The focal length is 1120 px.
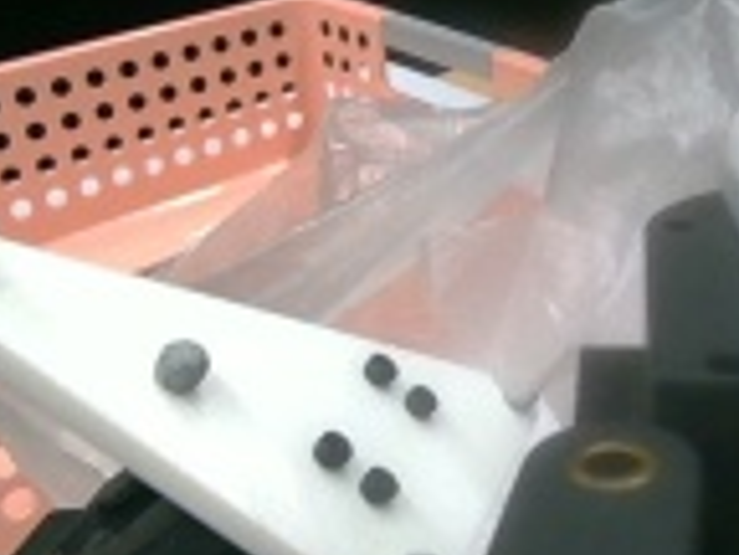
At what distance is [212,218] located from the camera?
53.9 centimetres

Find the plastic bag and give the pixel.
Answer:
(695, 79)

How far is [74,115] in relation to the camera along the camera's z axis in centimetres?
52.6

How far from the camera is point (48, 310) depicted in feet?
0.414

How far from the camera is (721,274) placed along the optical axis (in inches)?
3.67

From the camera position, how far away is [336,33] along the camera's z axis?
1.825 feet

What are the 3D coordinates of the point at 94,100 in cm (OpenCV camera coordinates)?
(-11.4, -7.8, 52.8)

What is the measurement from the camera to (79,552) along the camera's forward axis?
161 mm

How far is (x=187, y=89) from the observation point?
0.549 metres

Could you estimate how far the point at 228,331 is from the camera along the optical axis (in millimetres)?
139
